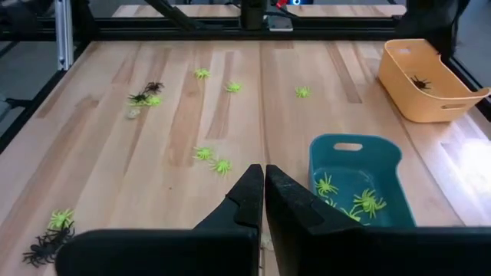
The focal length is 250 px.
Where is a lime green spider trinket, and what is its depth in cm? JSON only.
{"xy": [60, 215], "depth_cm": 28.7}
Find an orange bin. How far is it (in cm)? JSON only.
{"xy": [439, 103], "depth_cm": 33.8}
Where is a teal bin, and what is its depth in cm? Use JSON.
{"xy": [354, 159], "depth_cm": 30.9}
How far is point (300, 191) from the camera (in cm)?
7.9
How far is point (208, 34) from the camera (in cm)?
53.8
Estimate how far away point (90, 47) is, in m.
0.534
